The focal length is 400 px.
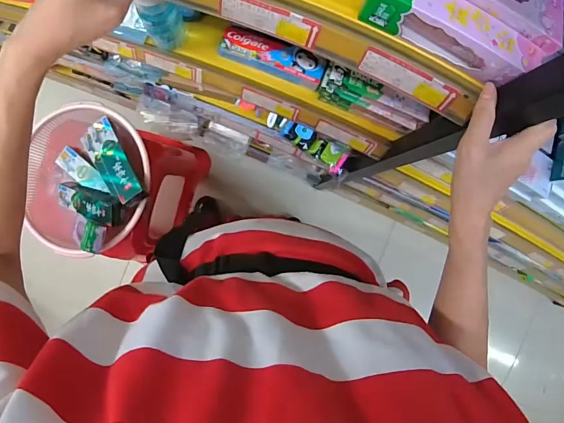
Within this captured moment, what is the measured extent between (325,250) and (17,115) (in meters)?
0.335

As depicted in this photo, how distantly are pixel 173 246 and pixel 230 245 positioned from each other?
0.247 ft

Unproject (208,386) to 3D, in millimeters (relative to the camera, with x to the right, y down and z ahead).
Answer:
(-39, 101, 213)

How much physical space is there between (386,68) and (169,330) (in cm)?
28.1

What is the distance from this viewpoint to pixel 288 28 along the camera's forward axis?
0.335 metres

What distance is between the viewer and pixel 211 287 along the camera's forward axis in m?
0.318

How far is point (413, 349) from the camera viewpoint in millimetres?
268

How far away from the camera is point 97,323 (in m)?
0.266

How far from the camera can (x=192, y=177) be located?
3.920 ft

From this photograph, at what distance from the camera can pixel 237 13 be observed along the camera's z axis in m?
0.335

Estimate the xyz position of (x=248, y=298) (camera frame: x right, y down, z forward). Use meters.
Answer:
(-0.025, 0.068, 0.310)

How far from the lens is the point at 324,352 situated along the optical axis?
25.4 centimetres

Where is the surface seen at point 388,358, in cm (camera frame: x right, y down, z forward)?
(7.5, 9.9, 25.5)

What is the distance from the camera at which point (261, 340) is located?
0.259 meters

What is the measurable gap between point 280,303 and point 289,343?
0.050 m

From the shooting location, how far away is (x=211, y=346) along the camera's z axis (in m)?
0.244
